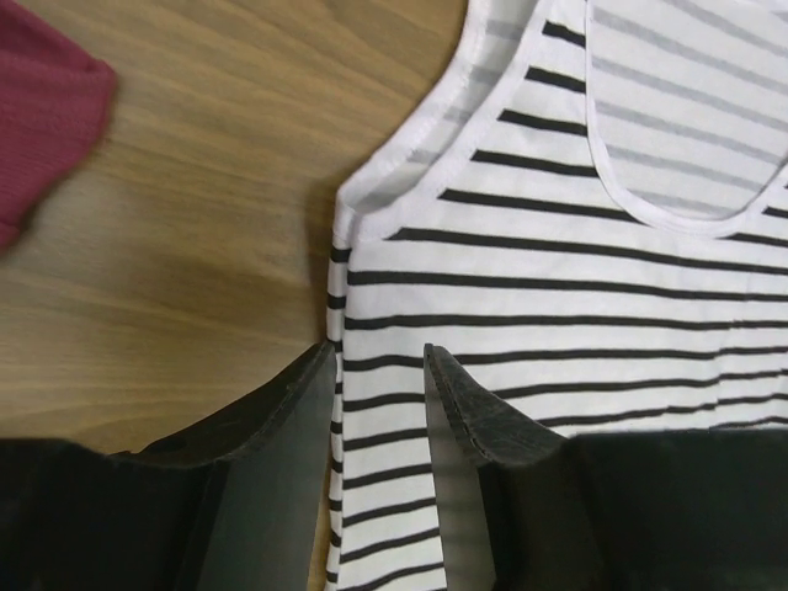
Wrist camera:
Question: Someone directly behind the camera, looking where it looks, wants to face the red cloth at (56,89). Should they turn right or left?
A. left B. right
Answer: A.

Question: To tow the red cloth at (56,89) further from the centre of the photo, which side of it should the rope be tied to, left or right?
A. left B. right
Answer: A.

